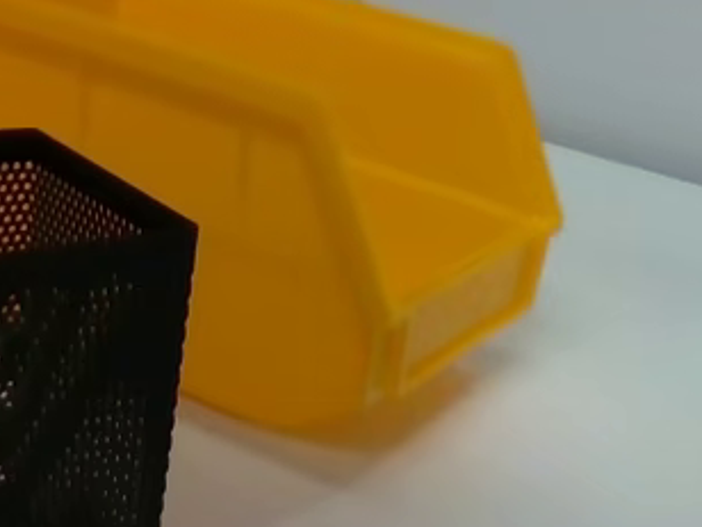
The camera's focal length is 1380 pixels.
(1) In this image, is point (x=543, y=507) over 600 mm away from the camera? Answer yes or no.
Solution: No
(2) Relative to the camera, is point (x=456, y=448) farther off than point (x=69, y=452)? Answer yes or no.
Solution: Yes
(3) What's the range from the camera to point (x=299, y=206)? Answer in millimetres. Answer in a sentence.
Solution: The camera is 416 mm from point (x=299, y=206).
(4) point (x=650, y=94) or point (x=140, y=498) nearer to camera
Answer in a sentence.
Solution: It looks like point (x=140, y=498) is nearer.
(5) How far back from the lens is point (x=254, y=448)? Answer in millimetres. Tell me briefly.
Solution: Close to 449 mm.
